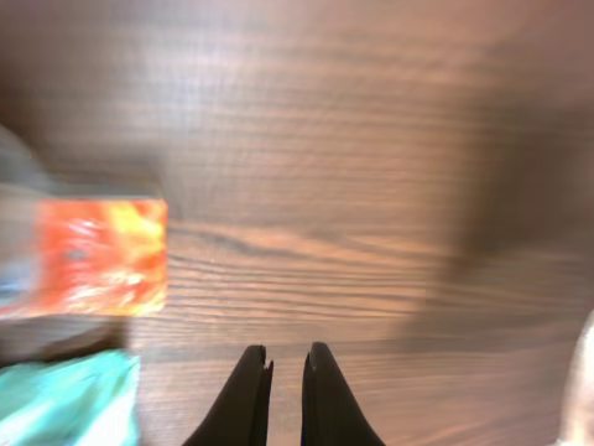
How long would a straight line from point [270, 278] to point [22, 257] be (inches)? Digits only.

4.8

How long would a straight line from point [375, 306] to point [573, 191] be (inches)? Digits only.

7.2

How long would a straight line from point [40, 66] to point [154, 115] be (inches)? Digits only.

1.8

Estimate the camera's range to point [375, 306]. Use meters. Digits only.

0.267

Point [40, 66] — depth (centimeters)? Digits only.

15.1

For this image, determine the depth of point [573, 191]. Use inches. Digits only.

12.4

